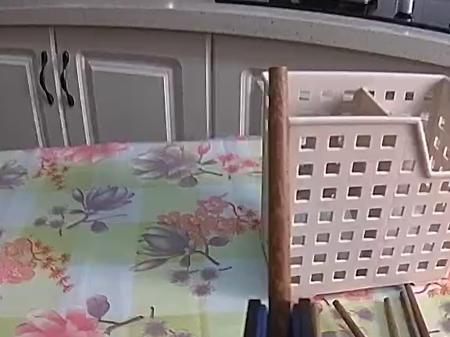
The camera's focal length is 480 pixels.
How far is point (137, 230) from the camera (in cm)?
41.0
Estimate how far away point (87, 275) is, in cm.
35.8
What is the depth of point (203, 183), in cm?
48.0
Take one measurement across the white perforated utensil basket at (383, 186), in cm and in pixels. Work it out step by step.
Actual size ~ 16.0 cm
Edges: (384, 73), (388, 285)
Size in pixels = sqrt((388 - 384)**2 + (285 - 73)**2) = 212 px
